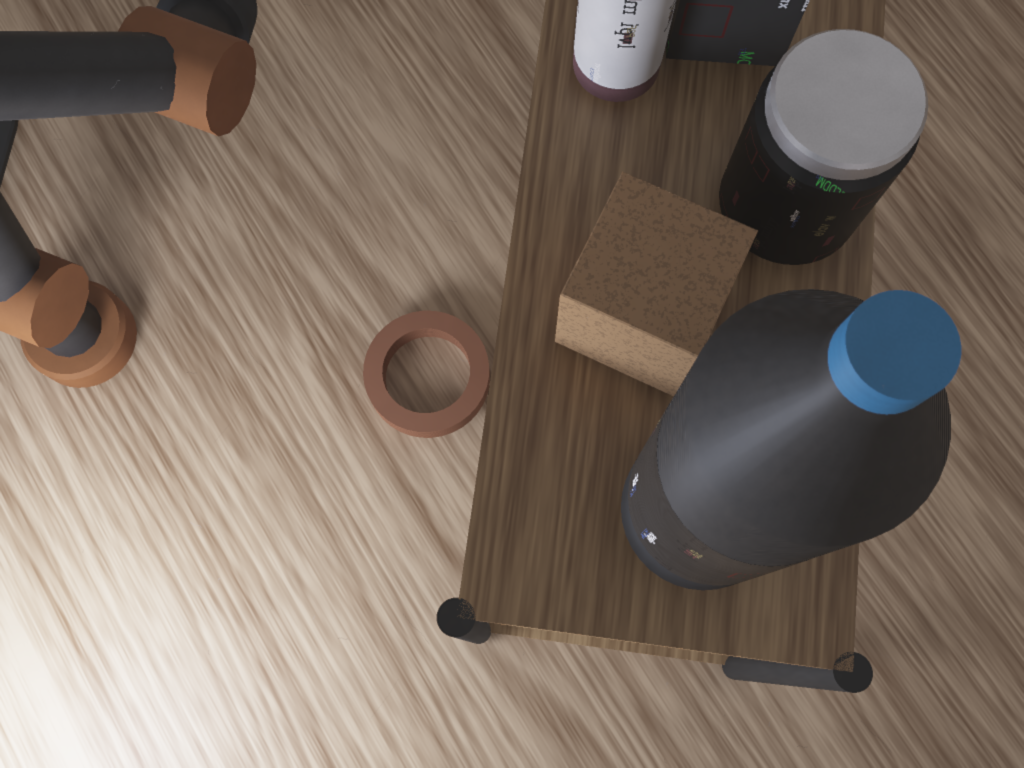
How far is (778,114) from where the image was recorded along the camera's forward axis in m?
0.494

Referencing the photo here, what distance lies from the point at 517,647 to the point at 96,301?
0.469 m

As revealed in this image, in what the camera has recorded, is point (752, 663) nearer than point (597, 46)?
No

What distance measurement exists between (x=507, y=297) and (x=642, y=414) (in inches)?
4.09

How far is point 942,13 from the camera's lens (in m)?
1.000

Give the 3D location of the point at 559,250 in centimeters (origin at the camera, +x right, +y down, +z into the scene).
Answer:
(2.8, -7.9, 60.8)

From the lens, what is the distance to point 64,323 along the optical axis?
804 mm

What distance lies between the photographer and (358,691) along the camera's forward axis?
0.842 metres

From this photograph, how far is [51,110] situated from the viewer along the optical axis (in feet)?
2.148

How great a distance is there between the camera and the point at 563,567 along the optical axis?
0.560m

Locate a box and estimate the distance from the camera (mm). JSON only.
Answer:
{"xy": [651, 283], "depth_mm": 516}

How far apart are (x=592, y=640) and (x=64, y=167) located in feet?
2.134

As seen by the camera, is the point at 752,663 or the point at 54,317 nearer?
the point at 752,663

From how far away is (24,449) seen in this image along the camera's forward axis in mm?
896

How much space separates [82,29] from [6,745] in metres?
0.662

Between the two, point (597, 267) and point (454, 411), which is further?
point (454, 411)

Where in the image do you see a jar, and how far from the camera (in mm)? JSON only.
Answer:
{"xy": [823, 143], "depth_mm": 489}

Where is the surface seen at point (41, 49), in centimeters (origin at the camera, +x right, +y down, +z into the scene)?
(-29.2, -20.7, 63.7)

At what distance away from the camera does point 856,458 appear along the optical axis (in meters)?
0.299
